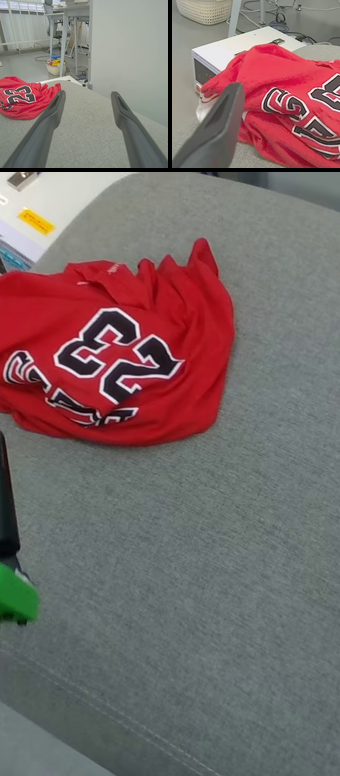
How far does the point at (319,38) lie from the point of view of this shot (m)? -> Approx. 1.379 m
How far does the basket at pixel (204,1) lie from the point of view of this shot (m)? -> Approx. 1.309 m
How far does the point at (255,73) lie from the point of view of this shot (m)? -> Approx. 0.281 m
